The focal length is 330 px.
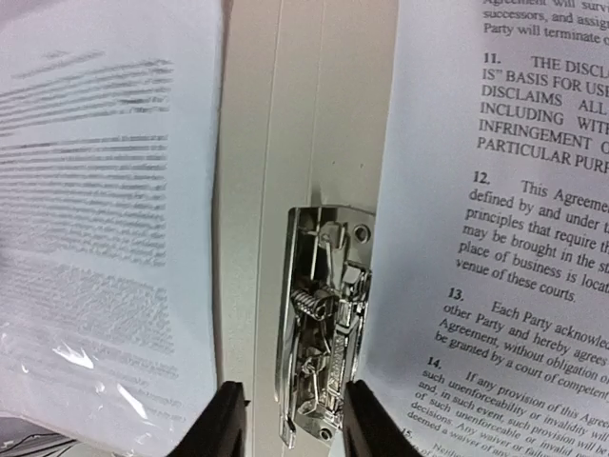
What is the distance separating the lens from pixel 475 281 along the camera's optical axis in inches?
2.97

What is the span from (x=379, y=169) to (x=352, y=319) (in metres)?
0.05

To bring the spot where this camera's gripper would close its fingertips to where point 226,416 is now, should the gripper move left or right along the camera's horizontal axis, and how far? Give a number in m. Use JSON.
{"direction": "left", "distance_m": 0.018}

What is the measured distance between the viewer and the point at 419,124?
0.08 metres

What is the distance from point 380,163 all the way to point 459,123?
26mm

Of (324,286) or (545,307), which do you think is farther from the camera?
(324,286)

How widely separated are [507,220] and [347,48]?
0.230 feet

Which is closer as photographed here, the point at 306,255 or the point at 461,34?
the point at 461,34

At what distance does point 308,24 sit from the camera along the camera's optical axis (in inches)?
3.96

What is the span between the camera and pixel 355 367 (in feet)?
0.34

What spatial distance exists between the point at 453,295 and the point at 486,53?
64 millimetres

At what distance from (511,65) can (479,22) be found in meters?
0.01

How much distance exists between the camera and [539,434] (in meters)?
0.06

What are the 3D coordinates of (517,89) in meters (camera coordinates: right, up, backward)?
(0.053, 0.034, -0.061)

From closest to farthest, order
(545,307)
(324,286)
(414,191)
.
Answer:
(545,307), (414,191), (324,286)

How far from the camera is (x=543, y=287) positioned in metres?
0.06

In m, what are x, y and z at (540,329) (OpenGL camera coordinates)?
(0.060, -0.025, -0.063)

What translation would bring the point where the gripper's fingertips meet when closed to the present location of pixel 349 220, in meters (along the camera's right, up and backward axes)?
(0.017, 0.055, -0.007)

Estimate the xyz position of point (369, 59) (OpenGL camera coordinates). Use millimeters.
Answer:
(22, 51, -88)

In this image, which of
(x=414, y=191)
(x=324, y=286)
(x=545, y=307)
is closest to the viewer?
(x=545, y=307)

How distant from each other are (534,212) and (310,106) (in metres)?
0.08

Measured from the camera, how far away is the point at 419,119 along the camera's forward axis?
0.08 meters

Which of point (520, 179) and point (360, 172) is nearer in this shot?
point (520, 179)

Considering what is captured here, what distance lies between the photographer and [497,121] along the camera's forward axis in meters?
0.07

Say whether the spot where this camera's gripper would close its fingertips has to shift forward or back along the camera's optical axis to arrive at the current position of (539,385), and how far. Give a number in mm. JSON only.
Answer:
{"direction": "back", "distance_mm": 30}

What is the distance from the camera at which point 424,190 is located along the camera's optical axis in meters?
0.08

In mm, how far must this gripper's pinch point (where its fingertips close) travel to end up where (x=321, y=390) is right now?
25
